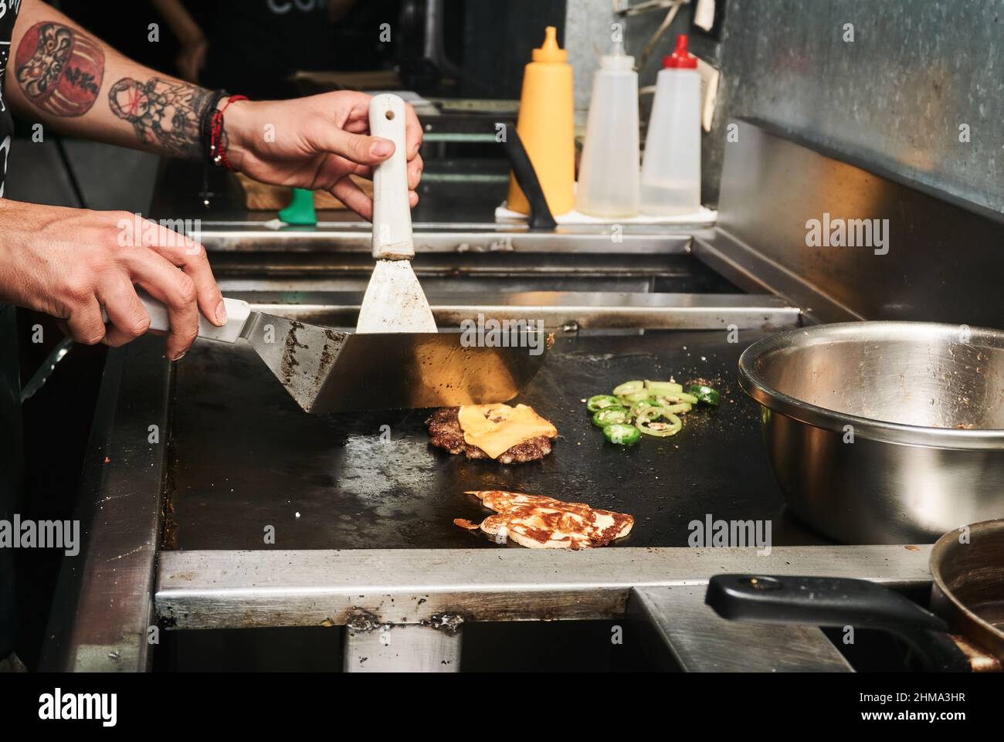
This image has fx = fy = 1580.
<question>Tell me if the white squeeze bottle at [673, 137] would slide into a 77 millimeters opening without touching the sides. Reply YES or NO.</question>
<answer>YES</answer>
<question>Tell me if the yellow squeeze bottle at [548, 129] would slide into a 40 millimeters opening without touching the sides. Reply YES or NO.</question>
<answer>NO</answer>
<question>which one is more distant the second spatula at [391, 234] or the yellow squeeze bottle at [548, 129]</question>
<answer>The farther one is the yellow squeeze bottle.</answer>
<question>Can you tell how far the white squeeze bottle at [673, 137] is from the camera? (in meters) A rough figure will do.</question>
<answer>The depth is 1.68 meters.</answer>
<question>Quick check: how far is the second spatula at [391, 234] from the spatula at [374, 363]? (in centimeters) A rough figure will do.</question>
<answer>Around 12 centimeters.</answer>
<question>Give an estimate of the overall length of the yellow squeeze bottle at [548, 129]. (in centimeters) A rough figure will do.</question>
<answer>About 20 centimeters.</answer>
